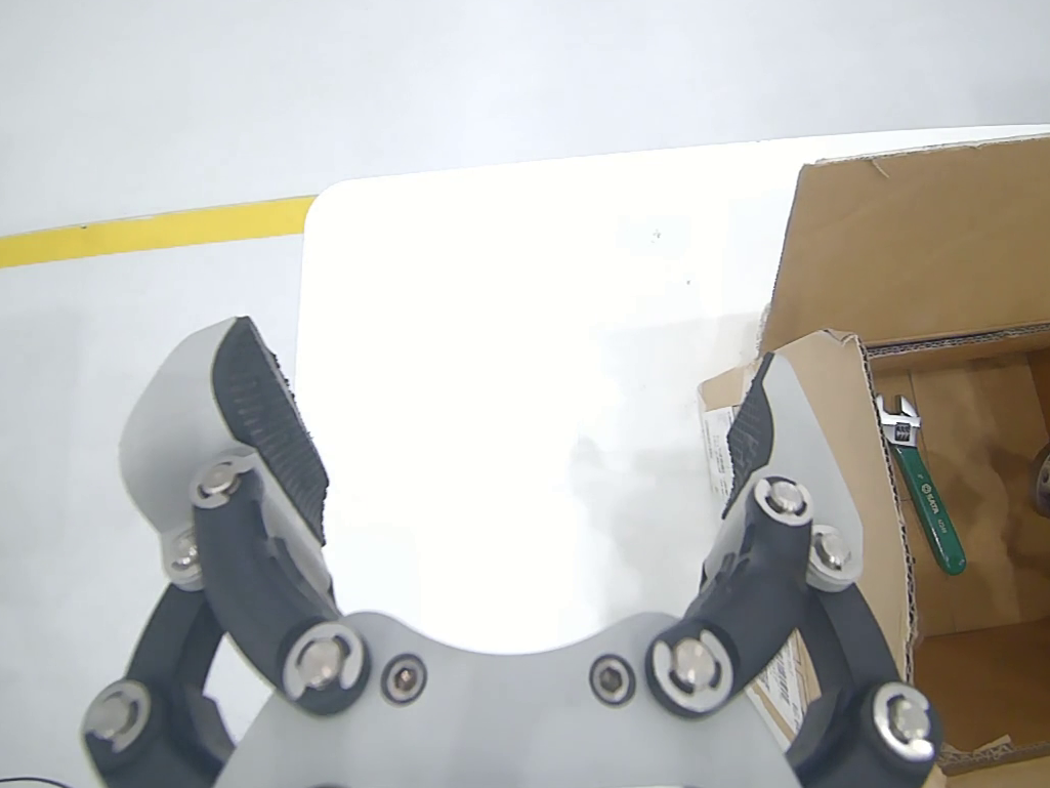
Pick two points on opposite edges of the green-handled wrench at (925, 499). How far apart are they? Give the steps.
Actual span ≈ 13.5 cm
Endpoints: (897, 413), (950, 573)
Span in pixels = sqrt((950 - 897)^2 + (573 - 413)^2) = 169 px
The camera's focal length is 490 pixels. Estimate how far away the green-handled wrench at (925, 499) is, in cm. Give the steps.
Distance from the camera = focal length * actual span / span in pixels = 490 * 13.5 / 169 = 39.1 cm
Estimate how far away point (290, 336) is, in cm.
119.6
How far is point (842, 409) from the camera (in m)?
0.182
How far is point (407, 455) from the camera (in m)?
0.462
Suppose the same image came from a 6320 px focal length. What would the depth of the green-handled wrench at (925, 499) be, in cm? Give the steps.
Distance from the camera = focal length * actual span / span in pixels = 6320 * 13.5 / 169 = 504.9 cm
